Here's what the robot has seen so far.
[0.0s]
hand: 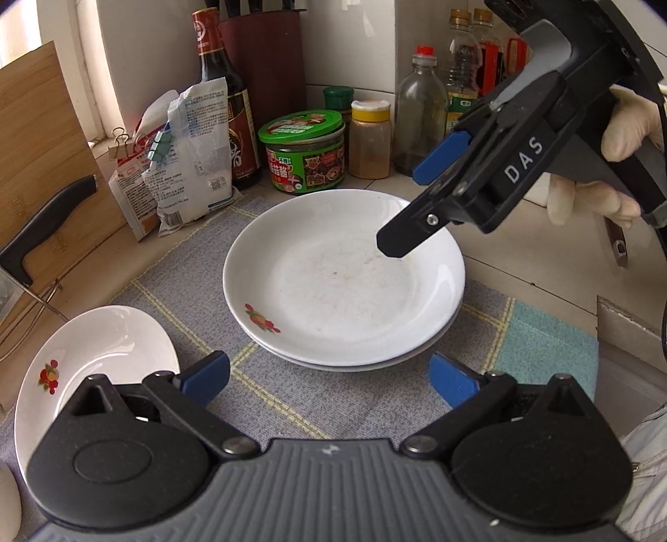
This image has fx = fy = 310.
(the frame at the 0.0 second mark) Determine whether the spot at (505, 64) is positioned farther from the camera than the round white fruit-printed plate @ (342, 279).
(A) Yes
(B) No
A
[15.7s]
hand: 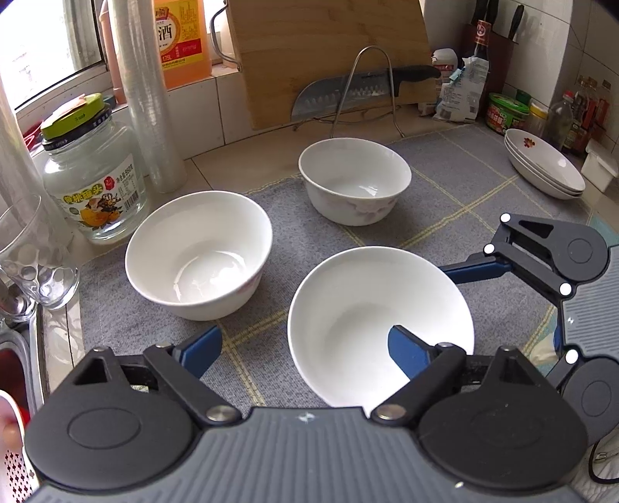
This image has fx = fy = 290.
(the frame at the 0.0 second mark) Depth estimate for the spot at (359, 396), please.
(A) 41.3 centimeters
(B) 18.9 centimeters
B
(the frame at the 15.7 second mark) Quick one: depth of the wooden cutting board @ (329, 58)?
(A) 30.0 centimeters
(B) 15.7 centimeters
A
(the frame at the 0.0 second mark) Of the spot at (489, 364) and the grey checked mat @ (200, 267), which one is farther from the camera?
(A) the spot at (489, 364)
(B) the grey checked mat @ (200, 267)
B
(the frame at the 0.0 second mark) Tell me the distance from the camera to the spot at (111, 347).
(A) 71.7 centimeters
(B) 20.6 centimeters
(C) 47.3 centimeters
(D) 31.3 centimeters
B
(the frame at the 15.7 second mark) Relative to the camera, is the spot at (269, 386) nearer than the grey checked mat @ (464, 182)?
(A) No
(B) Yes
B
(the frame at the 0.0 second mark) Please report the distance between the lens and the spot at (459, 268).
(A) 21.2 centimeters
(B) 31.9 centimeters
A
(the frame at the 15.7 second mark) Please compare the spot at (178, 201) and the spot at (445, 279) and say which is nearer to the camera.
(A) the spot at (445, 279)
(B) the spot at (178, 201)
A
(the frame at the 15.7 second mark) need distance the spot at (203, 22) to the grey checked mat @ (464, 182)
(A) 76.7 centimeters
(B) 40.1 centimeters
B
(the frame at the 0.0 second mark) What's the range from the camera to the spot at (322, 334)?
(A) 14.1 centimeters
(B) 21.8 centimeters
B
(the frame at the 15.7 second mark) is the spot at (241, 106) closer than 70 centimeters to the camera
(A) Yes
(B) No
A
